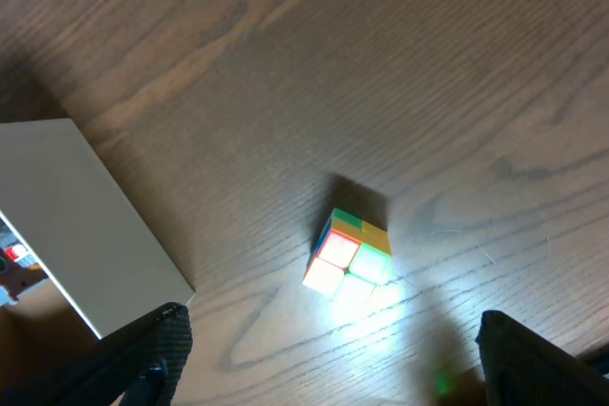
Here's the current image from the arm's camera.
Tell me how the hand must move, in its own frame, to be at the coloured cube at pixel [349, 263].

11 millimeters to the right, 79 millimeters down and 150 millimeters forward

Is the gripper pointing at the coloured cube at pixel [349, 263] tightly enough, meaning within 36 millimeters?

no

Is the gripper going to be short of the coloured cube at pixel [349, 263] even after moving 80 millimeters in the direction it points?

yes

